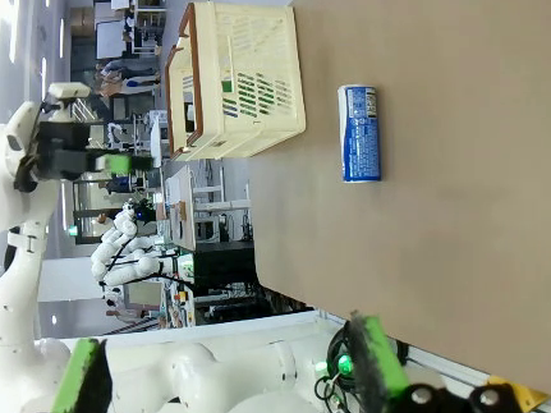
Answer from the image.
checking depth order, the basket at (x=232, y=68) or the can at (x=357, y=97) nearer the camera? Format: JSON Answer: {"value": "can"}
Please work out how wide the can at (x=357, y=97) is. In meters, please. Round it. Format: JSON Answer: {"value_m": 0.05}
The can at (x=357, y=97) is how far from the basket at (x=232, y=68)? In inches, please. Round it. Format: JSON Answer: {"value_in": 11}
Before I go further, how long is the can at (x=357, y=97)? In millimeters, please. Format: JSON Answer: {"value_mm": 130}
